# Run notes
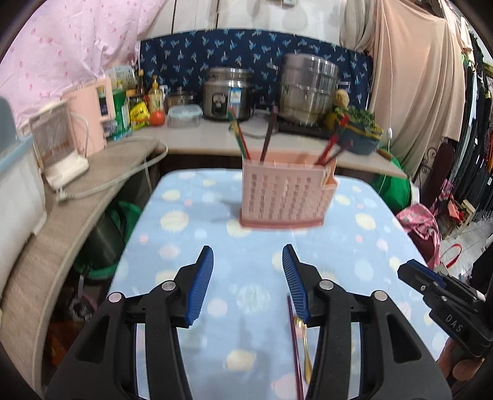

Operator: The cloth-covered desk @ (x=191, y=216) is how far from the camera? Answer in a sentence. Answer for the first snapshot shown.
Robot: Looking through the camera, the cloth-covered desk @ (x=191, y=216) is about 15.7 inches away.
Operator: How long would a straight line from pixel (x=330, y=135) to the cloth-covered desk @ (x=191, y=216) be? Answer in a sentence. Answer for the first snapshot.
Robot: As the crow flies, pixel (x=330, y=135) to the cloth-covered desk @ (x=191, y=216) is 27.9 inches.
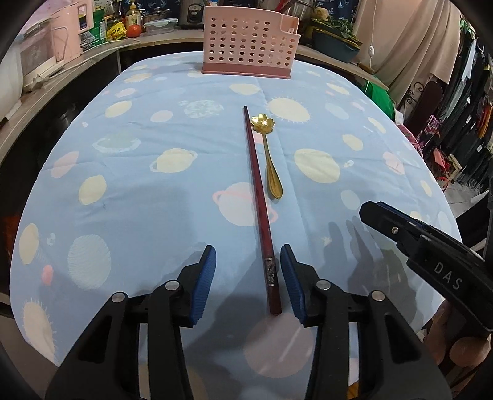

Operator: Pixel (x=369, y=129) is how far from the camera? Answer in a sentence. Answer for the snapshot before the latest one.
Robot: As far as I can tell, pixel (x=369, y=129) is 23.8 inches from the camera.
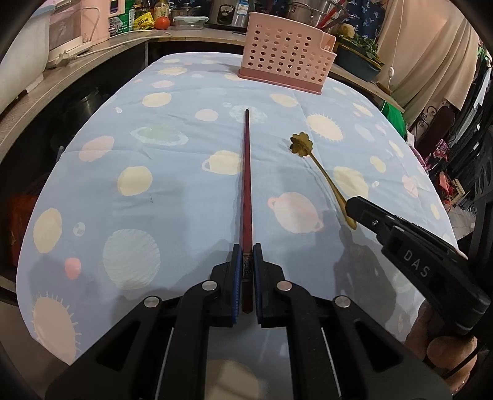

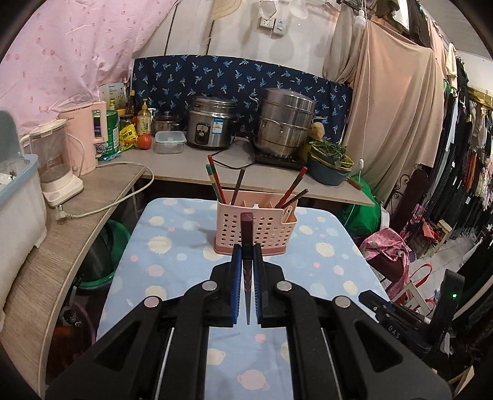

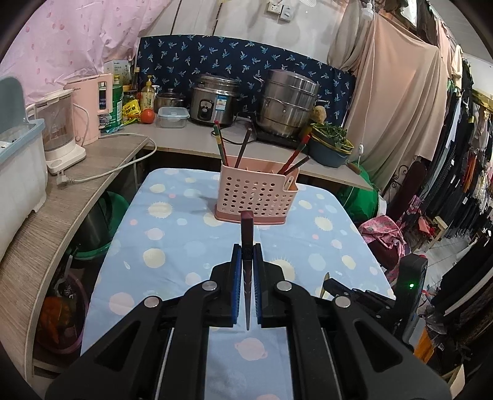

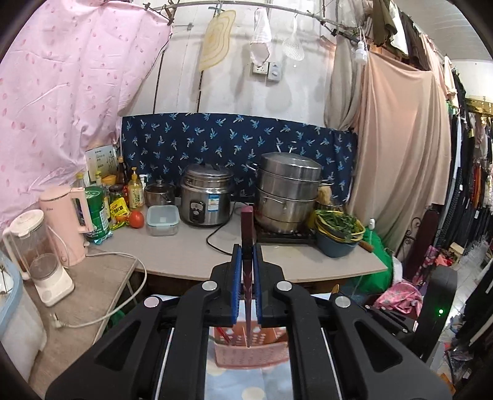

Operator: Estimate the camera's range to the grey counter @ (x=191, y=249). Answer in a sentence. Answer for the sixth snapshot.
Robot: Seen from the camera, the grey counter @ (x=191, y=249) lies at a depth of 27.5 inches.
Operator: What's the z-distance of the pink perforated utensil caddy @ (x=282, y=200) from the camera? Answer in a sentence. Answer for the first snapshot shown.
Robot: The camera sees the pink perforated utensil caddy @ (x=282, y=200) at a depth of 13.6 inches.
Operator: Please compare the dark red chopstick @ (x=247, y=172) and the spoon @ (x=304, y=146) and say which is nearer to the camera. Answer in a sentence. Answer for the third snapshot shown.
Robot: Of the two, the dark red chopstick @ (x=247, y=172) and the spoon @ (x=304, y=146), the one nearest the camera is the dark red chopstick.
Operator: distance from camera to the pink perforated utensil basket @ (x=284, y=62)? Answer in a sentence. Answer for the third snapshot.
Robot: The estimated depth of the pink perforated utensil basket @ (x=284, y=62) from the camera is 11.5 inches.
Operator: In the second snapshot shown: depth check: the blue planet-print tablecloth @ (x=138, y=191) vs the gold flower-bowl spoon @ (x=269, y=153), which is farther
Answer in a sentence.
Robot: Between the blue planet-print tablecloth @ (x=138, y=191) and the gold flower-bowl spoon @ (x=269, y=153), the greater distance from the camera belongs to the gold flower-bowl spoon.
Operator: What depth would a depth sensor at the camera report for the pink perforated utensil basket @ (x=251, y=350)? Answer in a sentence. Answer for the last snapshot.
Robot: The camera is separated from the pink perforated utensil basket @ (x=251, y=350) by 10.9 inches.
